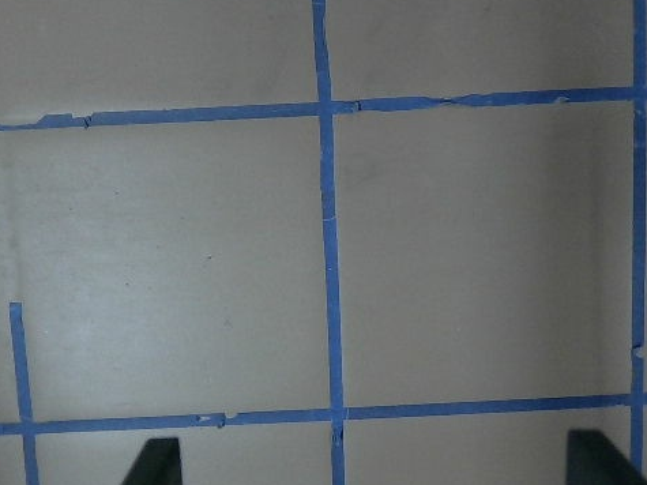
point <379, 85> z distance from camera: 468 millimeters
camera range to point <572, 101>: 470 millimeters
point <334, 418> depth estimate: 506 millimeters
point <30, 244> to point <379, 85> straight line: 293 millimeters
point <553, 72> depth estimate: 467 millimeters
